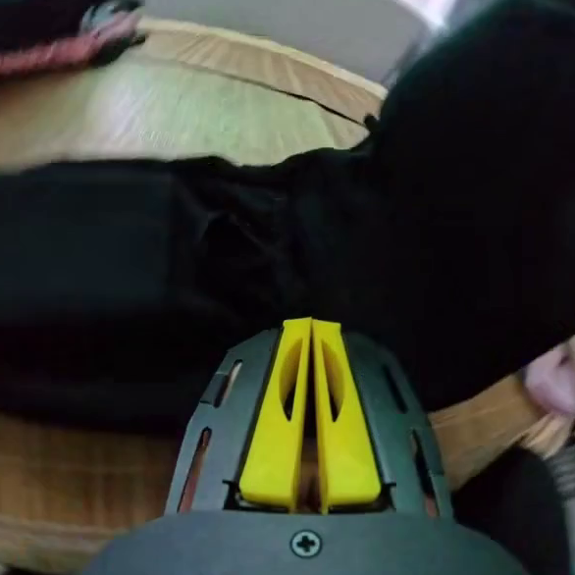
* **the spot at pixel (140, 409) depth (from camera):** 11.1 centimeters.
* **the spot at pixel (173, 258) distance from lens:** 14.1 centimeters.
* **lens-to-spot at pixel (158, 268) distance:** 13.3 centimeters.
